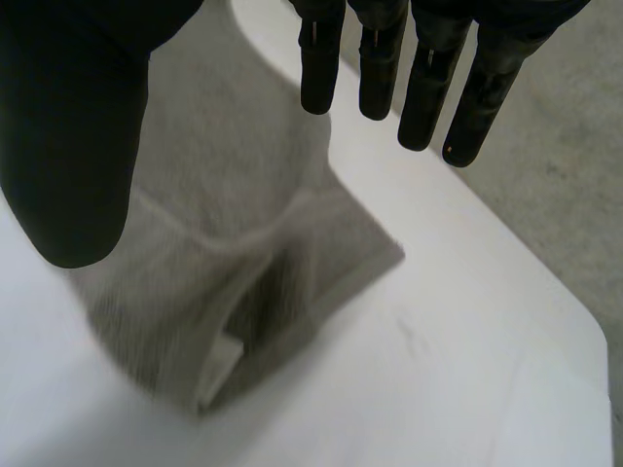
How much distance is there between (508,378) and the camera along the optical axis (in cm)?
36.9

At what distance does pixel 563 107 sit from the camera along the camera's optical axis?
1.761 ft

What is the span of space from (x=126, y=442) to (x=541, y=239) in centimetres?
63.0

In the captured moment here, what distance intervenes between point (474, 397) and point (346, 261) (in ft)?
0.526

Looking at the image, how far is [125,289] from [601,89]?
0.615m

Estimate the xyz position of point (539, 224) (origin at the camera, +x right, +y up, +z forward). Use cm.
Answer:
(36.5, 1.0, 60.0)

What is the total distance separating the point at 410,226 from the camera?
448 mm

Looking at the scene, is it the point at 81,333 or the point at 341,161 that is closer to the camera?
the point at 81,333

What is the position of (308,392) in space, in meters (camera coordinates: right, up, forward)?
(0.000, -0.105, 0.248)

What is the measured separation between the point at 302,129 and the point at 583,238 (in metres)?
0.456

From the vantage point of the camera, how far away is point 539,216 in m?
0.597

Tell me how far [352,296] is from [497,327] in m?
0.199

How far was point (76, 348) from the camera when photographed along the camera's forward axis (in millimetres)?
195

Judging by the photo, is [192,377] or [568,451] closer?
[192,377]

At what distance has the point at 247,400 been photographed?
0.738 feet

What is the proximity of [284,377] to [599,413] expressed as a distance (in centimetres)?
39.3

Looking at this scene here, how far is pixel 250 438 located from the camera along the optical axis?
213 millimetres

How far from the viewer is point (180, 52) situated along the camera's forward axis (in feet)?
1.370

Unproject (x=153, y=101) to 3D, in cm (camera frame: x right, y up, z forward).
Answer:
(-13.9, 11.6, 34.4)

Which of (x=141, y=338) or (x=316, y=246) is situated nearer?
(x=141, y=338)

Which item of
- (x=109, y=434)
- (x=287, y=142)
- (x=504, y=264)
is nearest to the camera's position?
(x=109, y=434)

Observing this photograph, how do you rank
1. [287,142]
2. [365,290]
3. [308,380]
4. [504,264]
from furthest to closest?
[504,264], [287,142], [365,290], [308,380]

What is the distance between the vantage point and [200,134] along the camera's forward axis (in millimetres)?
349
